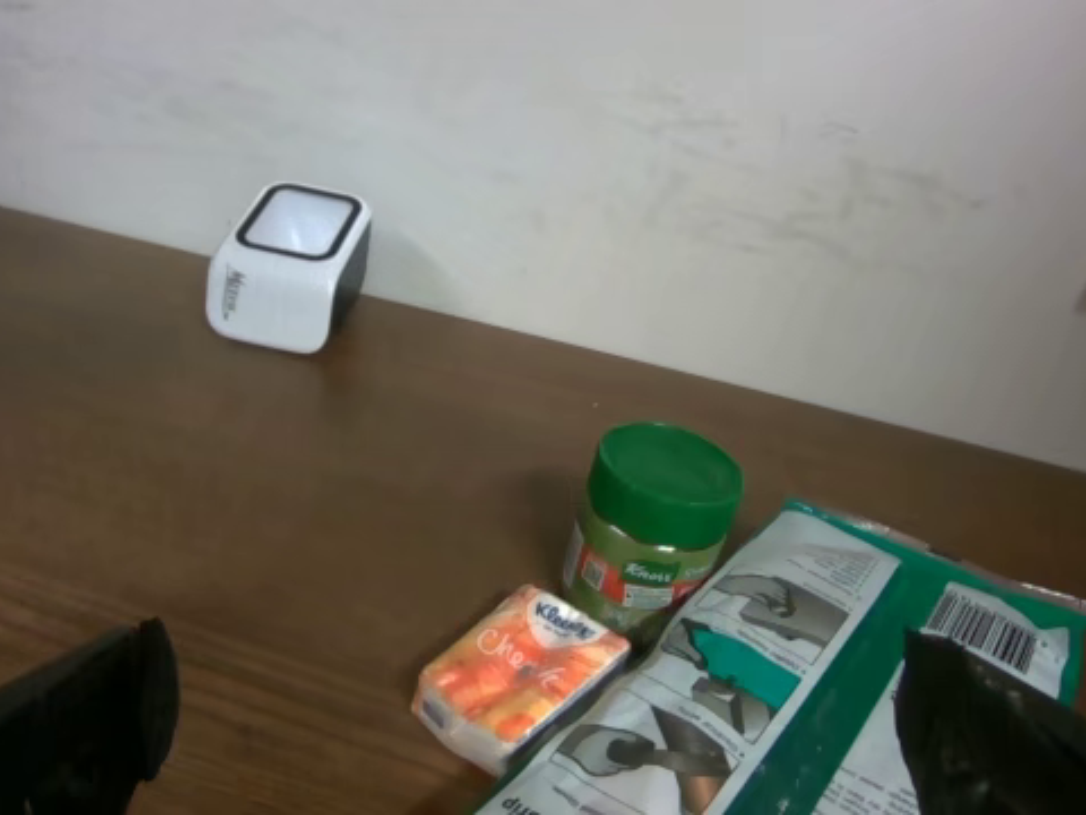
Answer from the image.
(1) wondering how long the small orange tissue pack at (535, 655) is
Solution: 7.7 centimeters
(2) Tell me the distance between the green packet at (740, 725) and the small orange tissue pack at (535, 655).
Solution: 8.1 centimeters
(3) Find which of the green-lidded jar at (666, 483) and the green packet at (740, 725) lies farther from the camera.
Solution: The green-lidded jar
